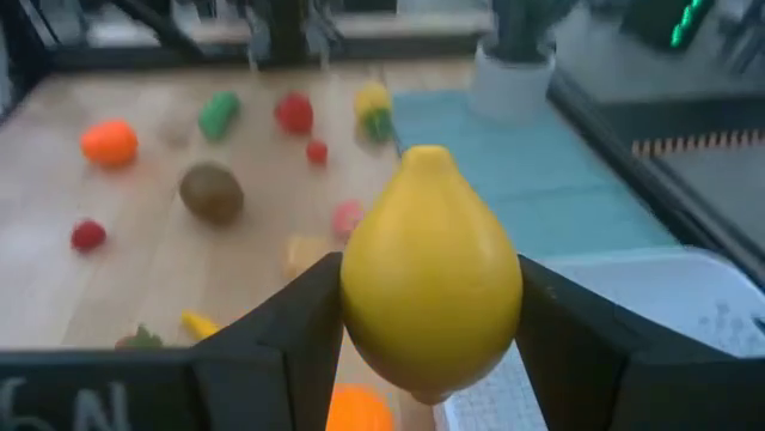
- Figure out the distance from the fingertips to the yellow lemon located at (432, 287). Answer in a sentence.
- The yellow lemon located at (432, 287) lies roughly 1.1 inches from the fingertips.
